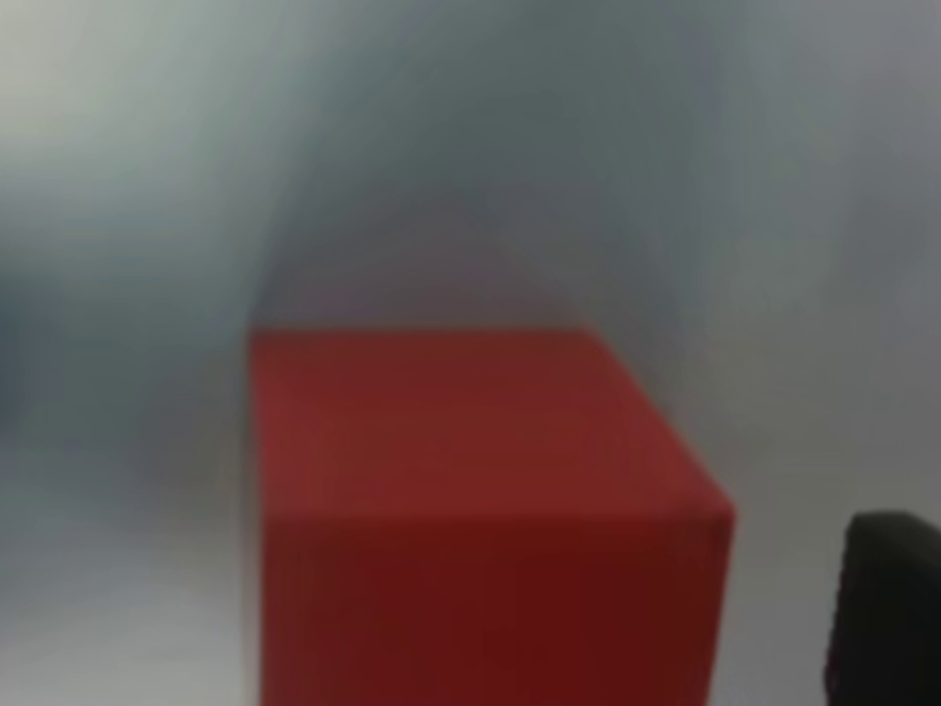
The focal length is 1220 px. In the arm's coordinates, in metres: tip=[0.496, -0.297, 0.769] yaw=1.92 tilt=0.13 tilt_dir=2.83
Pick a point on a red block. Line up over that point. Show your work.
Red block: pixel (495, 538)
Going straight down, the gripper lands at: (365, 597)
Gap right in the image ≈ 0.010 m
Gap up in the image ≈ 0.015 m
Image right, in the arm's axes = (cos(yaw), sin(yaw)) = (cos(1.92), sin(1.92)) = (-0.342, 0.940)
Image up, in the arm's axes = (-sin(yaw), cos(yaw)) = (-0.940, -0.342)
Move = gap right × image right + gap up × image up = 0.010 × (-0.342, 0.940) + 0.015 × (-0.940, -0.342) = (-0.018, 0.004) m
Goal = tip + move = (0.496, -0.297) + (-0.018, 0.004) = (0.478, -0.293) m
Length of the move = √((-0.018)² + 0.004²) = 0.018 m
Lined up before moving (within 0.02 m)? 0.018 < 0.02, so yes
